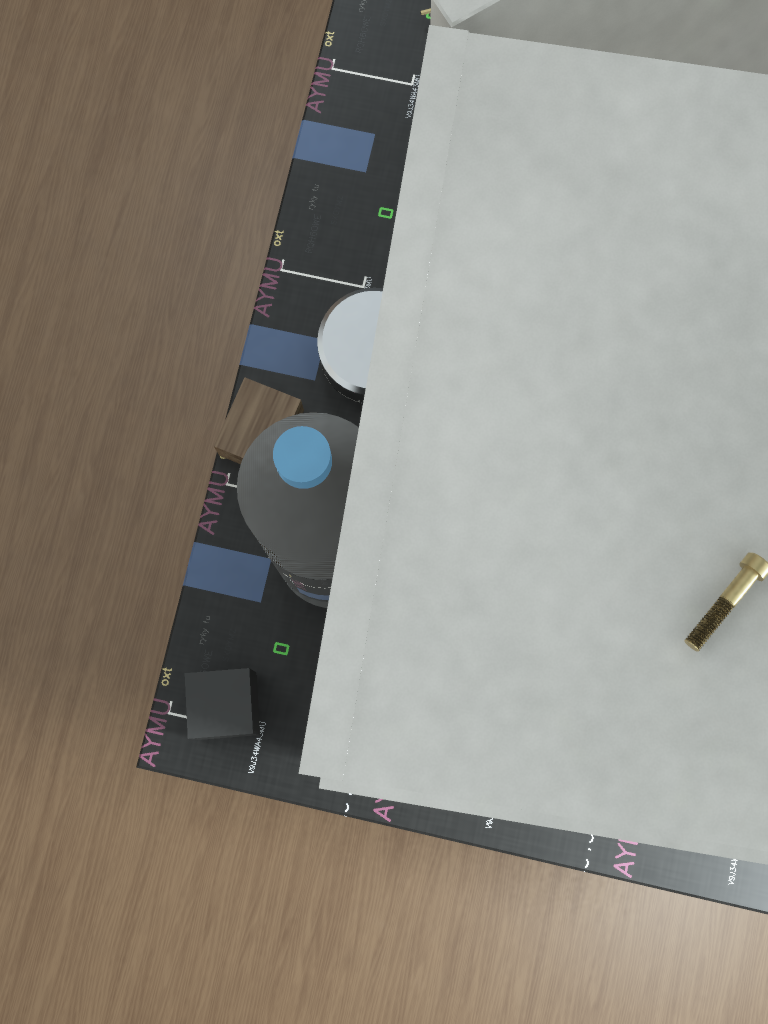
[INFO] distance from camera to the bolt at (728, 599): 41.6 centimetres
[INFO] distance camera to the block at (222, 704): 91.3 centimetres
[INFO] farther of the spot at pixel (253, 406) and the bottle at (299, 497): The spot at pixel (253, 406)
